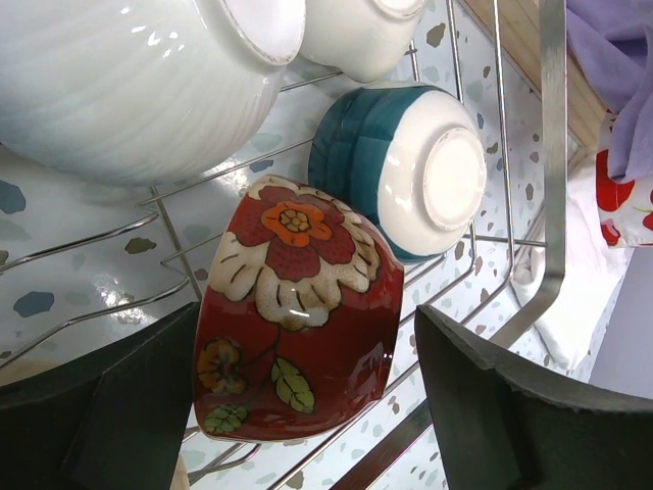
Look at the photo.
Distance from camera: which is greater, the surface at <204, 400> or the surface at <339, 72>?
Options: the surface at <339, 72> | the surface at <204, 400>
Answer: the surface at <339, 72>
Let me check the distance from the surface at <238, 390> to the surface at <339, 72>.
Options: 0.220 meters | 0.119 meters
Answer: 0.220 meters
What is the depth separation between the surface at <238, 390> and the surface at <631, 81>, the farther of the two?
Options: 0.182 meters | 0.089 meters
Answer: 0.182 meters
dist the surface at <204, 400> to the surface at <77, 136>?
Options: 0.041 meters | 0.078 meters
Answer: 0.078 meters
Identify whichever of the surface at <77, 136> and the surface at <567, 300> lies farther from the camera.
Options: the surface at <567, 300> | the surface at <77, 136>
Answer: the surface at <567, 300>
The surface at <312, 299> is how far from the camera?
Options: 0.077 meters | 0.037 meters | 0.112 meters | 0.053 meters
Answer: 0.112 meters
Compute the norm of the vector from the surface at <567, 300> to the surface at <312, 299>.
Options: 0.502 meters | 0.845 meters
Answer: 0.502 meters
